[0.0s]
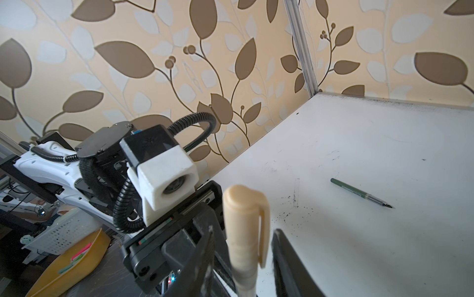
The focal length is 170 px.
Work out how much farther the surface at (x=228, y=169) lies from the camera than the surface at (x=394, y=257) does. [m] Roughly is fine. 0.40 meters
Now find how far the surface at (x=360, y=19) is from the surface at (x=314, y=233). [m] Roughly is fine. 0.59 meters
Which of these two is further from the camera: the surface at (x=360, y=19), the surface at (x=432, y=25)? the surface at (x=360, y=19)
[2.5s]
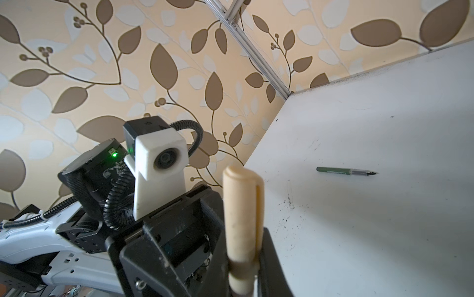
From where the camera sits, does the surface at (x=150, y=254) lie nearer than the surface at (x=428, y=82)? yes
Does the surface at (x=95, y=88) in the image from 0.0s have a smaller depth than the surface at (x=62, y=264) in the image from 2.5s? no
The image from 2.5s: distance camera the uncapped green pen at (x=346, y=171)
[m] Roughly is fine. 0.35 meters
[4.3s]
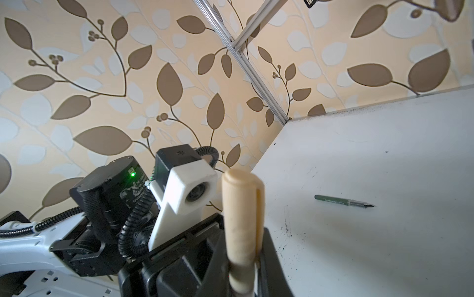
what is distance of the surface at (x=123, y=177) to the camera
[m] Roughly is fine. 0.17 meters
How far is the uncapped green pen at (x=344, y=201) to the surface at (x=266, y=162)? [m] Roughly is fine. 0.37 meters
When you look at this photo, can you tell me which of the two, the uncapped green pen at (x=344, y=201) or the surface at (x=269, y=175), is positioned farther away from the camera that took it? the surface at (x=269, y=175)
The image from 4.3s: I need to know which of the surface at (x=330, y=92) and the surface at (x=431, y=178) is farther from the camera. the surface at (x=330, y=92)
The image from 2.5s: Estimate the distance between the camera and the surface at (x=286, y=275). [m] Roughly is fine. 0.32 meters
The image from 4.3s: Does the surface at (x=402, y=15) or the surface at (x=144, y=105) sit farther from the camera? the surface at (x=144, y=105)
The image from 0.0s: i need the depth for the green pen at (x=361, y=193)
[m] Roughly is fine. 0.36 meters
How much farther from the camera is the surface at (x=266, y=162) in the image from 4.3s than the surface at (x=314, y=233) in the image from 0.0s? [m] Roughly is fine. 0.35 meters
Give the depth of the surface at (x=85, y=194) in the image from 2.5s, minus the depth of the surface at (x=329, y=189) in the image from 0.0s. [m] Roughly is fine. -0.24 meters
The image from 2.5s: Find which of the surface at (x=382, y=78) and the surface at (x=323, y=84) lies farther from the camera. the surface at (x=323, y=84)
